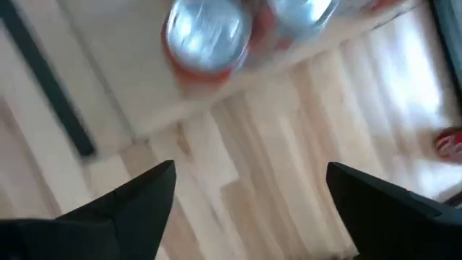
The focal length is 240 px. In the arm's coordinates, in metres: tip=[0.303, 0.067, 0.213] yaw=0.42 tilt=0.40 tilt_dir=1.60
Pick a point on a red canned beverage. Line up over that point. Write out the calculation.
Red canned beverage: at (448, 141)
Spot straight below the gripper: (218, 144)
Error right in the picture ≈ 0.381 m
Error up in the picture ≈ 0.004 m
Picture right, in the arm's axes = (cos(yaw), sin(yaw)) = (cos(0.42), sin(0.42)) = (0.913, 0.408)
Picture up, in the arm's axes = (-sin(yaw), cos(yaw)) = (-0.408, 0.913)
Move = error right * picture right + error up * picture up = 0.381 * (0.913, 0.408) + 0.004 * (-0.408, 0.913) = (0.346, 0.159) m
Goal = tip + move = (0.303, 0.067) + (0.346, 0.159) = (0.649, 0.226) m
Distance to move = sqrt(0.346^2 + 0.159^2) = 0.381 m
Lined up already (within 0.02 m)? 0.381 >= 0.02, so no
